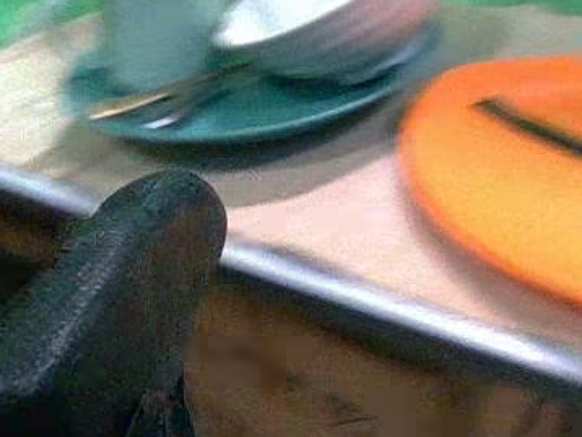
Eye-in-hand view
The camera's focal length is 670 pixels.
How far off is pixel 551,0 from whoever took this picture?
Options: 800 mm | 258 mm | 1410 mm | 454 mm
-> 454 mm
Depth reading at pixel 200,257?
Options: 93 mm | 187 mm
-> 93 mm
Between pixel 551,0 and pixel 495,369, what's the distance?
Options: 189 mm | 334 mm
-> 334 mm
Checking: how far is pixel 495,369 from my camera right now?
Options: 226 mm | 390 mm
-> 226 mm
